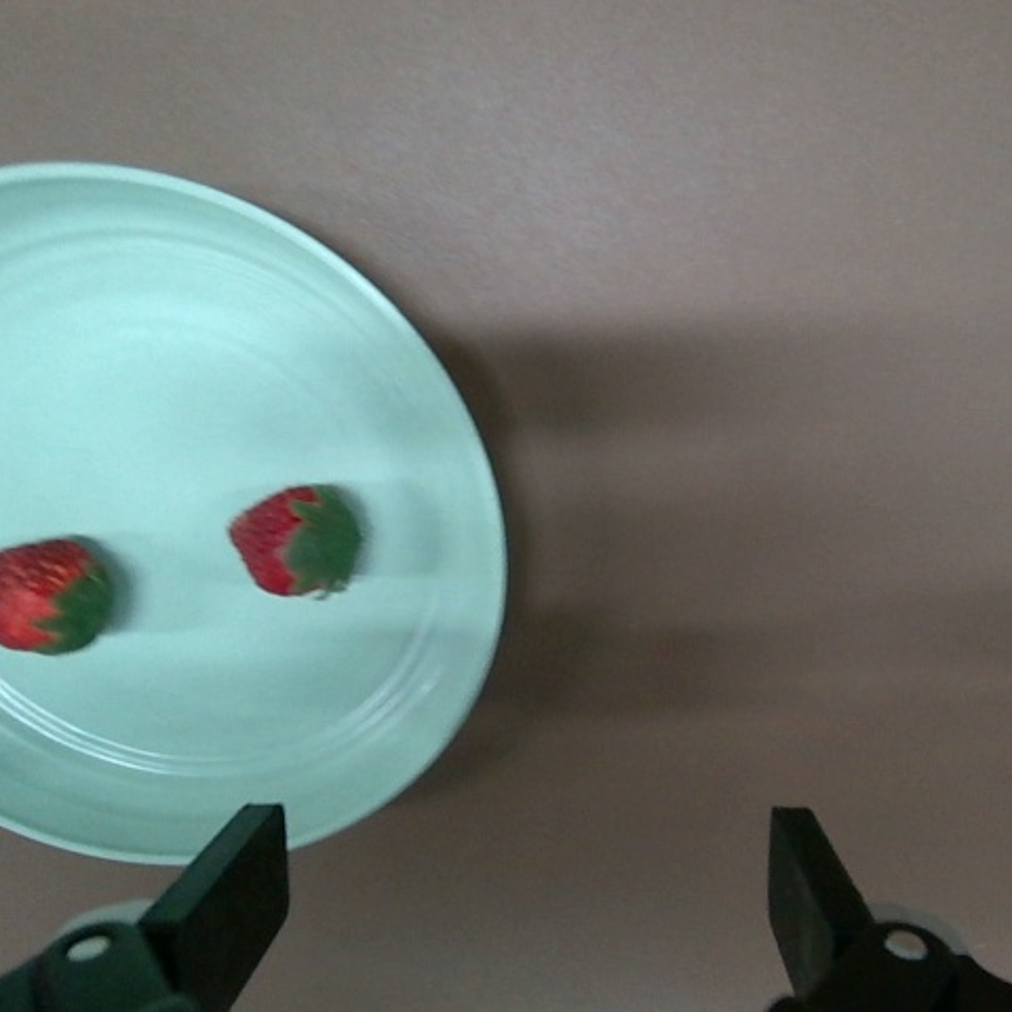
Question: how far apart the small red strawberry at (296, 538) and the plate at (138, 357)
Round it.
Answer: About 0.07 m apart.

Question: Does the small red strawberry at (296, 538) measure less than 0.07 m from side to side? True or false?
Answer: true

